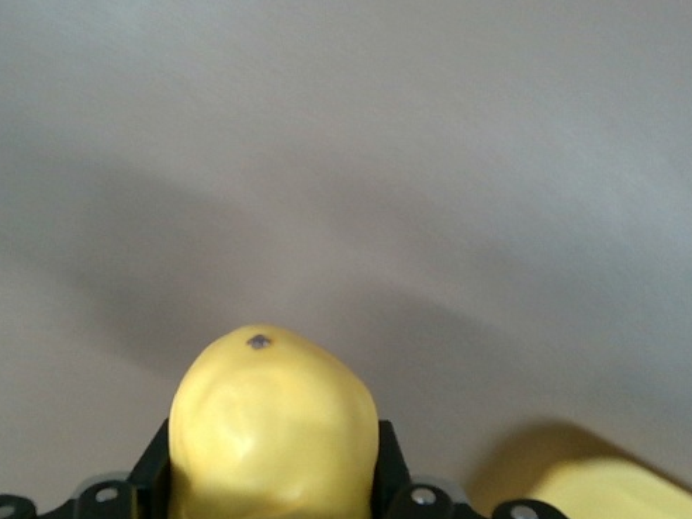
[request] What's the distance to point (93, 324) from the camera position (cm)? Number only.
[reply] 26
[request] Depth to point (163, 407), please. I need it in cm. Number only.
[reply] 27
[request] Give the depth of point (71, 274) relative to the camera. I need it in cm. Number only.
[reply] 25
[request] Could you check if point (82, 500) is closer to the camera than 6 centimeters?
[reply] Nope
